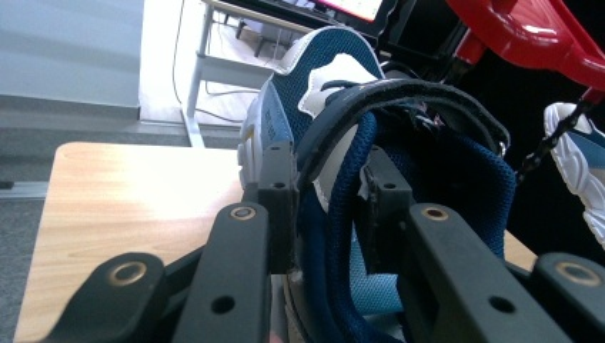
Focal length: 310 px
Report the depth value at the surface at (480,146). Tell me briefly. 0.12 meters.
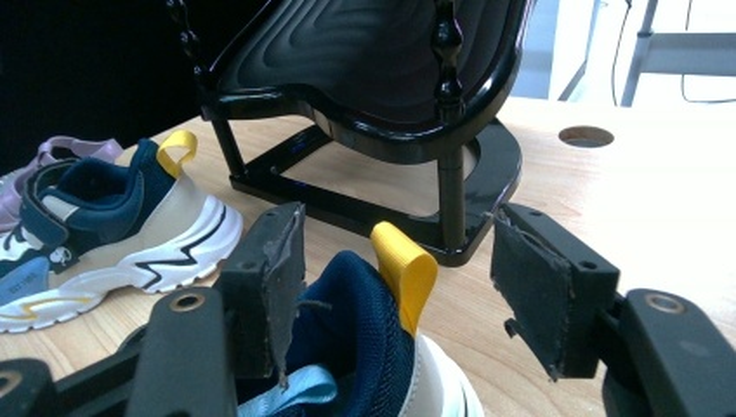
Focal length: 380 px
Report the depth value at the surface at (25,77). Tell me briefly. 0.81 meters.
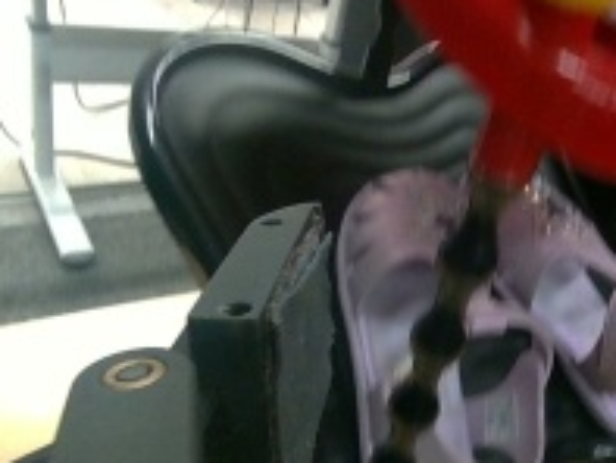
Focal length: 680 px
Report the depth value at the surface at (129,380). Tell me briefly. 0.08 meters.
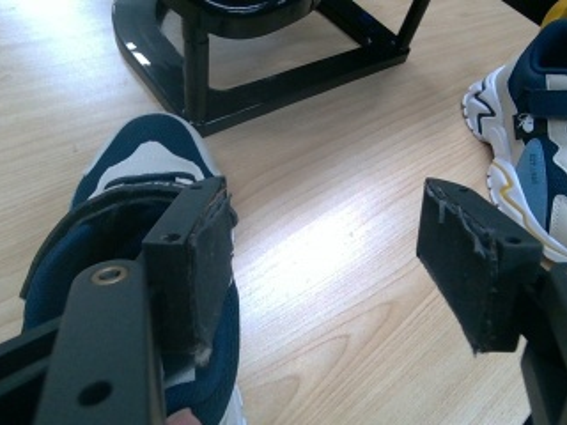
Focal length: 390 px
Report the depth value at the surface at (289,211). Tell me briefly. 0.28 meters.
